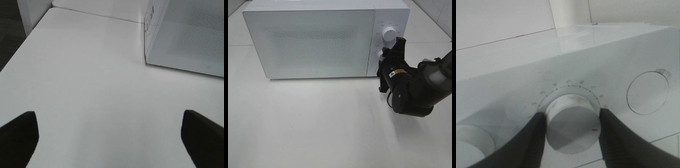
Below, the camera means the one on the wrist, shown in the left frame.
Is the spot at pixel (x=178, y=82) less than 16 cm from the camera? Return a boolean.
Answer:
False
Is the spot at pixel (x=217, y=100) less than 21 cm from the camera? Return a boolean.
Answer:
False
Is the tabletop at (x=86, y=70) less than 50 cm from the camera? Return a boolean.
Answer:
True
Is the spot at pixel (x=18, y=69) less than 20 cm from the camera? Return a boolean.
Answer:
False
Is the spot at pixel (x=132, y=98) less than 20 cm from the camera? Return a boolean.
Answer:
False
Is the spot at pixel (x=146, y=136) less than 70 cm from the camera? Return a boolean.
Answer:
True
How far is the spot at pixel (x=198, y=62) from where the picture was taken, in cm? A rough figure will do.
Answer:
39
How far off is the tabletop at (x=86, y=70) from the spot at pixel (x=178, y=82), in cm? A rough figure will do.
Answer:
16
